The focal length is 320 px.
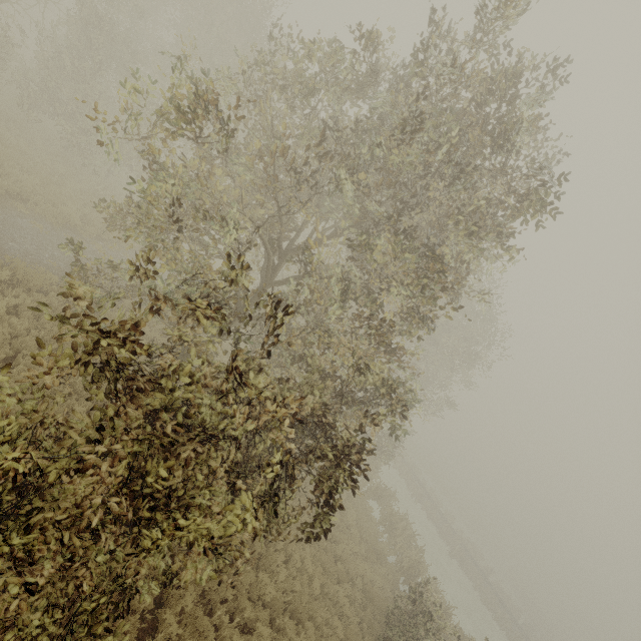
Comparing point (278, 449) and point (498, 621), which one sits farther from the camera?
point (498, 621)

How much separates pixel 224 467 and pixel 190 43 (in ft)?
25.4

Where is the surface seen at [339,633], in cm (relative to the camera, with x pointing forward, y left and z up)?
(1010, -58, -986)

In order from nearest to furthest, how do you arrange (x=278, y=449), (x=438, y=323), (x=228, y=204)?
(x=278, y=449), (x=228, y=204), (x=438, y=323)

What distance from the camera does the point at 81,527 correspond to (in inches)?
110

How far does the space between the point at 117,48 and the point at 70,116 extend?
3.98 meters

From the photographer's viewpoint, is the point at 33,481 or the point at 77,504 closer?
the point at 77,504

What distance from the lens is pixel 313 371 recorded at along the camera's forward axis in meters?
6.05

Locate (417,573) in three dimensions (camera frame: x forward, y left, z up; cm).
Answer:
(1778, -536, -1403)

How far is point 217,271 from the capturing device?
5.68 meters

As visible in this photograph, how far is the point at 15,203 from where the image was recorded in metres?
11.4

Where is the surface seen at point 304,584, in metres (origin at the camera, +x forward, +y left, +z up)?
(10.41, 0.50, -8.58)

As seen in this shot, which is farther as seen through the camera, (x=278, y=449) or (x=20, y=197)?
(x=20, y=197)

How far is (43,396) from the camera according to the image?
334 centimetres

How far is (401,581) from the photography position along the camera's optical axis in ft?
59.6

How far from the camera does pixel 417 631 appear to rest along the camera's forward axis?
1098 centimetres

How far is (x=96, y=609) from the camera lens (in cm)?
340

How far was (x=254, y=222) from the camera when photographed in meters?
7.55

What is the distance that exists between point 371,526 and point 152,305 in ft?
64.0

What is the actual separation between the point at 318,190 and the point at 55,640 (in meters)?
9.84

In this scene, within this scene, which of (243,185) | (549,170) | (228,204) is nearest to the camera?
(549,170)
